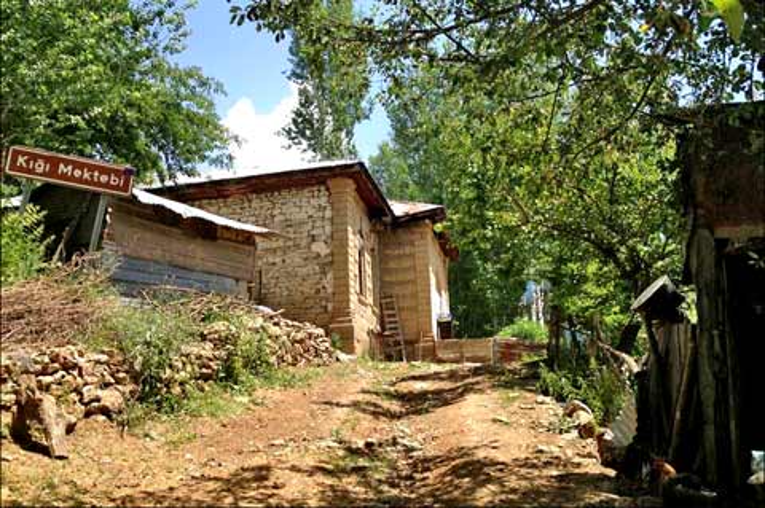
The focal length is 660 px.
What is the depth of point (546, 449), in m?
7.594
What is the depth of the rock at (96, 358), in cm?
755.7
